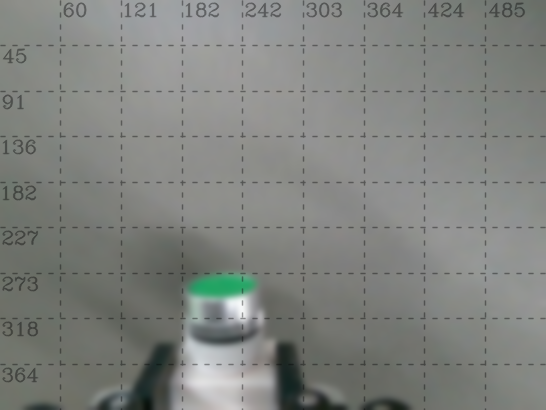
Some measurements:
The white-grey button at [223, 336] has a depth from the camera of 5.4 inches.
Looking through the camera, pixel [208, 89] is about 7.6 inches away.
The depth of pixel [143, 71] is 7.5 inches.
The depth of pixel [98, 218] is 7.9 inches.
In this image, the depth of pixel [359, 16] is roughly 7.4 inches.
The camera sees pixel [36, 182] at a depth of 7.8 inches.
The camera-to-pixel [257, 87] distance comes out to 7.6 inches.
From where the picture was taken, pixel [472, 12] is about 7.4 inches away.
